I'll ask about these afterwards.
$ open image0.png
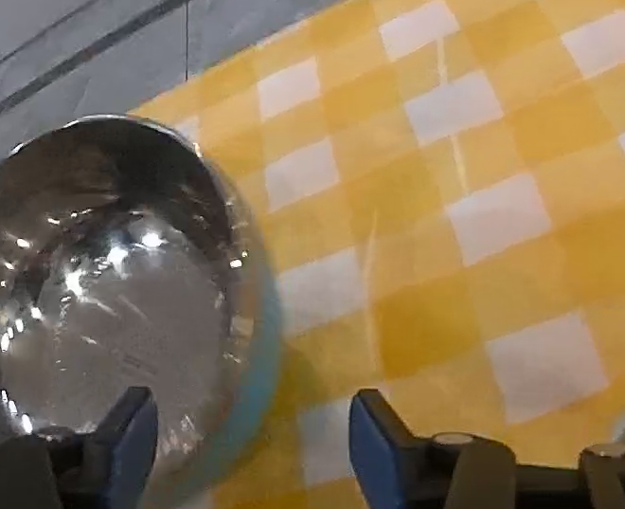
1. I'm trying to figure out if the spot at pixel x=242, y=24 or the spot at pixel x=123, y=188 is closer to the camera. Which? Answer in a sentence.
It looks like the spot at pixel x=123, y=188 is nearer.
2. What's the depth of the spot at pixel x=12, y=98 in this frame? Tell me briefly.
1.362 m from the camera.
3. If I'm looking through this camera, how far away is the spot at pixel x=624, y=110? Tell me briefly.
0.208 m, roughly.
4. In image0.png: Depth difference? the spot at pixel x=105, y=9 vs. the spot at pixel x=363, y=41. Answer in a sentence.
The spot at pixel x=105, y=9 sits 1.085 m further back.
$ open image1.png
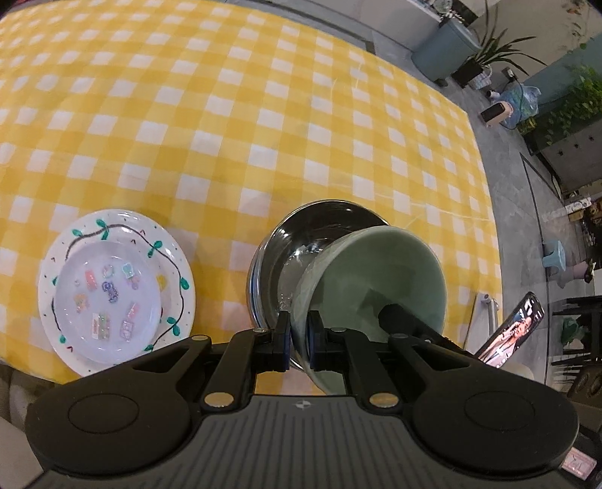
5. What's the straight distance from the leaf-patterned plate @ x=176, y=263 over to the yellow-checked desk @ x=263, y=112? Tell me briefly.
Around 0.186 m, point to point.
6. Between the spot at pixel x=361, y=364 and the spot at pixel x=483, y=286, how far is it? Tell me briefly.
Around 0.400 m.
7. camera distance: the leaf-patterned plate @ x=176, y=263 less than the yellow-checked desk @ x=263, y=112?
Yes.
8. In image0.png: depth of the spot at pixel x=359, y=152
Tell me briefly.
Close to 0.251 m.
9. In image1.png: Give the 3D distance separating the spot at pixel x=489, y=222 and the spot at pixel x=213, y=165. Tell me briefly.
Best guess: 0.450 m.
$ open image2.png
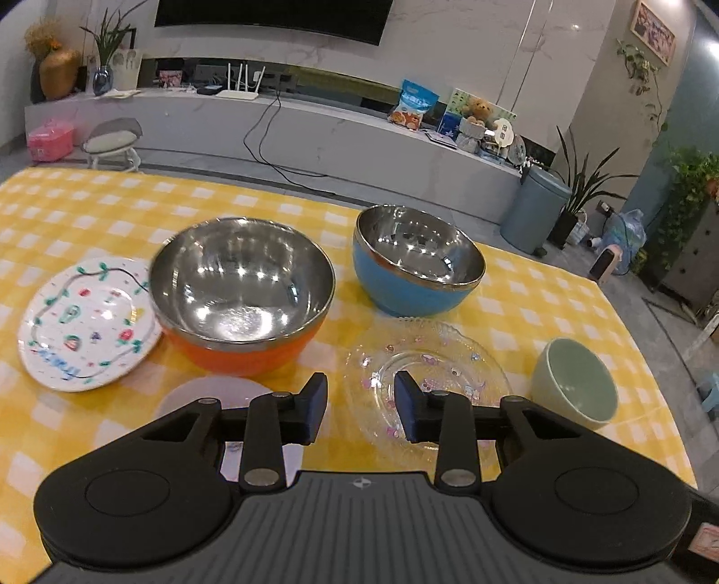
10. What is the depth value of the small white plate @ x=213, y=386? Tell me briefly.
0.194 m or so.
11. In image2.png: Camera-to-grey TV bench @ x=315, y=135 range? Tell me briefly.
1.338 m.
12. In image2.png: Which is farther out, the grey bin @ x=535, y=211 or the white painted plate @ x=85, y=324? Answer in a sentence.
I'd go with the grey bin.
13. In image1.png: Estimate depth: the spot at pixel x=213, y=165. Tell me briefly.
Roughly 0.242 m.
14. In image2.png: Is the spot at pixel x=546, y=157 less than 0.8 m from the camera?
No.
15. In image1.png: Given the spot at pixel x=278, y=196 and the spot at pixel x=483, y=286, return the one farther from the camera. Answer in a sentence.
It's the spot at pixel x=483, y=286.
